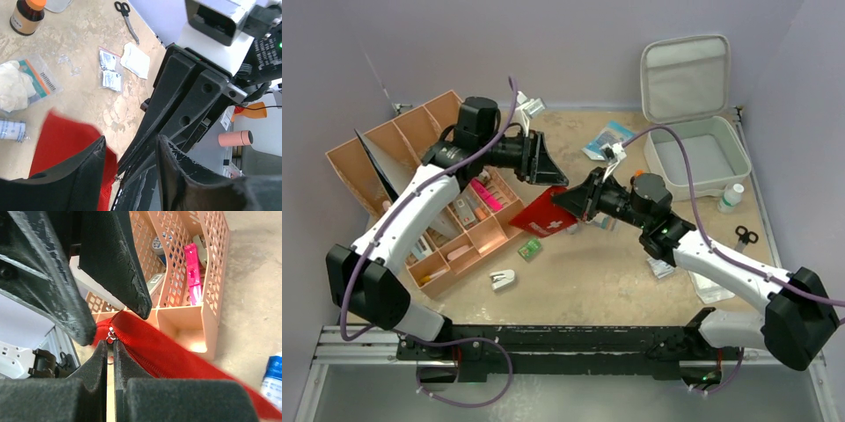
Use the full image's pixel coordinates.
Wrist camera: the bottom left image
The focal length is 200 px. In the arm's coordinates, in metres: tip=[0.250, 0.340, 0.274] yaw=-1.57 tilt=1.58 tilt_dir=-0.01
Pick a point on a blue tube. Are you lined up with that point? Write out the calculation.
Blue tube: at (281, 374)
Where the gripper would land if lowered vertically: (111, 343)
Error right in the image ≈ 0.100 m
Error up in the image ≈ 0.028 m, ignoring height (the point only appears below the landing spot because of the viewpoint)
Image right, in the arm's axes = (cos(yaw), sin(yaw)) = (cos(-1.57), sin(-1.57)) = (0.001, -1.000)
Image up, in the arm's axes = (-sin(yaw), cos(yaw)) = (1.000, 0.001)
Move = error right × image right + error up × image up = 0.100 × (0.001, -1.000) + 0.028 × (1.000, 0.001) = (0.028, -0.100) m
Target = tip + move = (0.250, 0.340) + (0.028, -0.100) = (0.278, 0.240) m
Length of the move = √(0.028² + (-0.100)²) = 0.104 m
Lined up (within 0.02 m)? 0.104 ≥ 0.02, so no
